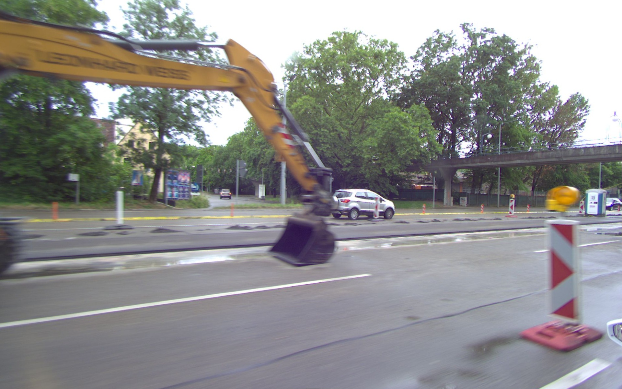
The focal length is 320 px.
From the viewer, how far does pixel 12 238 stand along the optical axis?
17.1 ft

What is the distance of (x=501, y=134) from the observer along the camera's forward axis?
4174 centimetres

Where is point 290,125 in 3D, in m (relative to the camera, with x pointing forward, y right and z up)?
(6.81, -0.49, 1.46)

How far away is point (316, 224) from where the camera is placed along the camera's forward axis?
666 cm

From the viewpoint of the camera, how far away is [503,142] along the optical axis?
42061 millimetres

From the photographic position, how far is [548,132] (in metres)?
46.2

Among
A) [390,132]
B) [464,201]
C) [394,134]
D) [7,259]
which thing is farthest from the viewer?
[464,201]

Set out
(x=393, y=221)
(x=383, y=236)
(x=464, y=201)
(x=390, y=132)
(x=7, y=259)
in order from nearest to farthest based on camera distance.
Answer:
(x=7, y=259)
(x=383, y=236)
(x=393, y=221)
(x=390, y=132)
(x=464, y=201)

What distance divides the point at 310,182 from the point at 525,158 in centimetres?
3297

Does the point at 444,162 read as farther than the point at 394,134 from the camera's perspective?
Yes

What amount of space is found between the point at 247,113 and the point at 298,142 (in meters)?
1.20

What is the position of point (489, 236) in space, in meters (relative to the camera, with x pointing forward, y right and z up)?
(11.23, 6.19, -1.35)

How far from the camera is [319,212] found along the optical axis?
285 inches

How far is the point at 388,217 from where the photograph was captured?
18112 mm

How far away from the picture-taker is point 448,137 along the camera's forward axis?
49772 millimetres

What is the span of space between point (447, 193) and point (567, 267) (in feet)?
135

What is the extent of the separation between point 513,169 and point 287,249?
1870 inches

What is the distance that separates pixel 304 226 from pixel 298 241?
0.93 meters

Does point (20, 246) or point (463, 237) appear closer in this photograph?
point (20, 246)

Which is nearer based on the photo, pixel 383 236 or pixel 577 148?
pixel 383 236

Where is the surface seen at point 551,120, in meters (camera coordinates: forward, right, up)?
(43.41, 32.42, 9.99)

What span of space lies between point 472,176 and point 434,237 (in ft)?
142

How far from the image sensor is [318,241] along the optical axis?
6744 millimetres
